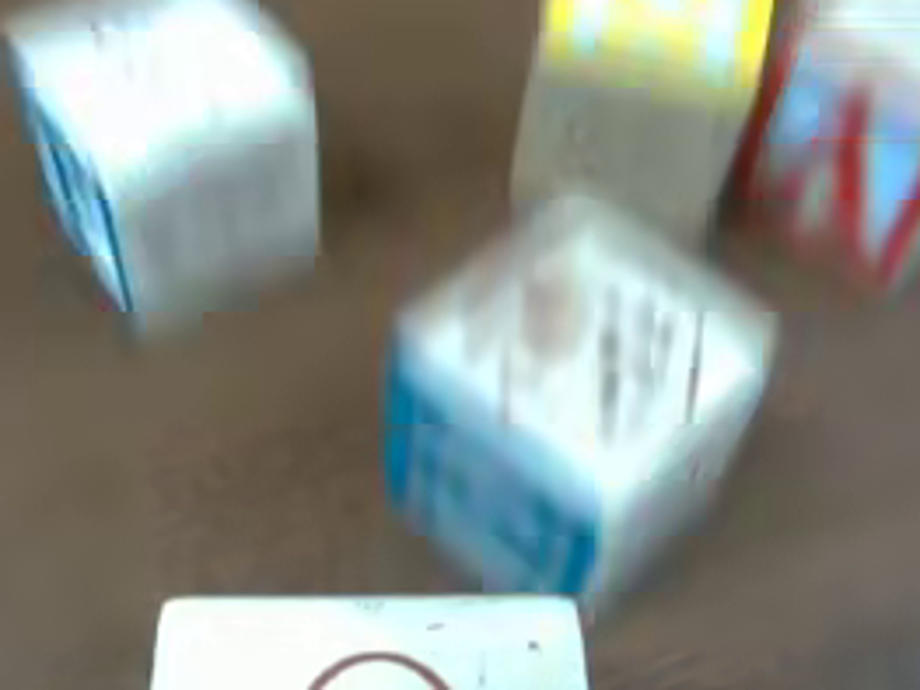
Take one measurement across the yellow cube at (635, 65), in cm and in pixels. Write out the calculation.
Real span ≈ 3.0 cm
Edge pixels: (537, 42), (758, 94)
Span in the image = √((758 - 537)² + (94 - 42)²) = 227 px
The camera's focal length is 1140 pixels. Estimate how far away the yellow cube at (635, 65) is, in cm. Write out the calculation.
Depth = focal length × real span / span in the image = 1140 × 3.0 / 227 = 15.1 cm
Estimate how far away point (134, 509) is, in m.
0.144
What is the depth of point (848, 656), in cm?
13.4
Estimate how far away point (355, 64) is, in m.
0.194
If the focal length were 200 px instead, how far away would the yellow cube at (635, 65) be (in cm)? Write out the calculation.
Depth = focal length × real span / span in the image = 200 × 3.0 / 227 = 2.6 cm
